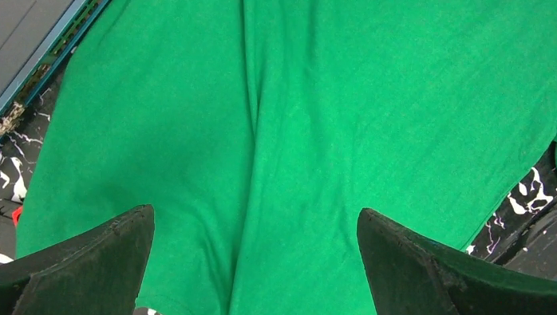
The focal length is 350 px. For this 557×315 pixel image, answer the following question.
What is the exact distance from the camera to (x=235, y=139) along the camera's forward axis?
11.27 inches

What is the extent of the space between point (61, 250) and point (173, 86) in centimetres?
19.7

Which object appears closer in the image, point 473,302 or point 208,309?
point 473,302

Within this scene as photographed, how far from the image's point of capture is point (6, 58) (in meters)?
0.209

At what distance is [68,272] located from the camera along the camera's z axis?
80 mm

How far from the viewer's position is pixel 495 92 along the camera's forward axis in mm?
323

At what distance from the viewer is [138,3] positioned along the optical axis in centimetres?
25.1

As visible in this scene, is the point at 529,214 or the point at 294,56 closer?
the point at 294,56

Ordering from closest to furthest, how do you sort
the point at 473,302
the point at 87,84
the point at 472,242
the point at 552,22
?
the point at 473,302
the point at 87,84
the point at 552,22
the point at 472,242

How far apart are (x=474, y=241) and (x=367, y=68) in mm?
214

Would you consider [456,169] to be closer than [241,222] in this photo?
No

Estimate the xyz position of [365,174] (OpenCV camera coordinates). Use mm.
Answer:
(78, 15, 316)

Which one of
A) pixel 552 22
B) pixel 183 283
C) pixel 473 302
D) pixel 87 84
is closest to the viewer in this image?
pixel 473 302

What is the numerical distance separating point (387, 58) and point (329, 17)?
61 mm

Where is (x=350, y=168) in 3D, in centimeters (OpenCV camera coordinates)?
(6.4, 1.0, 31.2)

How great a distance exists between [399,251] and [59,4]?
237 mm

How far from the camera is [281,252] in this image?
31.7 centimetres

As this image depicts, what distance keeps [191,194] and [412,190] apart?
204 mm

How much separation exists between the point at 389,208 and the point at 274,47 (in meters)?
0.181

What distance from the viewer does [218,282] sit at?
0.304 m

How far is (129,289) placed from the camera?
11.8cm

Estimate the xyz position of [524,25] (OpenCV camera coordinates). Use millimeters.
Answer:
(211, -113, 310)

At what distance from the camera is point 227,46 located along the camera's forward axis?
0.270 metres
